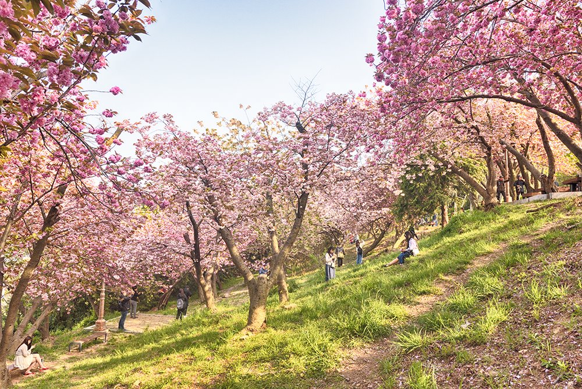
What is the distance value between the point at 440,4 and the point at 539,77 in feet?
18.3

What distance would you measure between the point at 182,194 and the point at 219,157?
1747mm

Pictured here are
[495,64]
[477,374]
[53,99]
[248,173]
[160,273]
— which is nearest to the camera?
[53,99]

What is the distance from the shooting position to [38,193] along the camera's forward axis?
8.78 metres

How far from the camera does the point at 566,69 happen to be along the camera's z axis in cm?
728

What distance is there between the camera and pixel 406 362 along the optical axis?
18.4ft

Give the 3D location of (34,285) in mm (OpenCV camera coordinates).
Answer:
(-10611, 3737, 13109)

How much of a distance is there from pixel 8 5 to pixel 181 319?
37.6 feet

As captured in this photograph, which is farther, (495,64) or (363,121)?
(363,121)

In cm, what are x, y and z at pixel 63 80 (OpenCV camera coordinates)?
(-256, -128, 356)

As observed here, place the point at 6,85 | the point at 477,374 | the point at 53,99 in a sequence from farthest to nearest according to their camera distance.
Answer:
the point at 477,374 > the point at 53,99 > the point at 6,85

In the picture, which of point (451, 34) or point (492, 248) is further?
point (492, 248)

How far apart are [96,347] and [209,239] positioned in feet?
25.8

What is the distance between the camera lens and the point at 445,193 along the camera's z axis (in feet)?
61.6

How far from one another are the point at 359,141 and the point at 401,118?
268cm

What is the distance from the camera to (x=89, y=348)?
44.3ft

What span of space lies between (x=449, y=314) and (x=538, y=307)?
1.47 meters

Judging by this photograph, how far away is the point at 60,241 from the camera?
1098 cm

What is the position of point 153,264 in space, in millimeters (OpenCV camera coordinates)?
(-9004, 4587, 20766)

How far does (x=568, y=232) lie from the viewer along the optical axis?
7.87m

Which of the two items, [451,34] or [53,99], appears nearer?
[53,99]

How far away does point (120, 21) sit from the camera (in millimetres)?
3295

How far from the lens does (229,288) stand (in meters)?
29.5
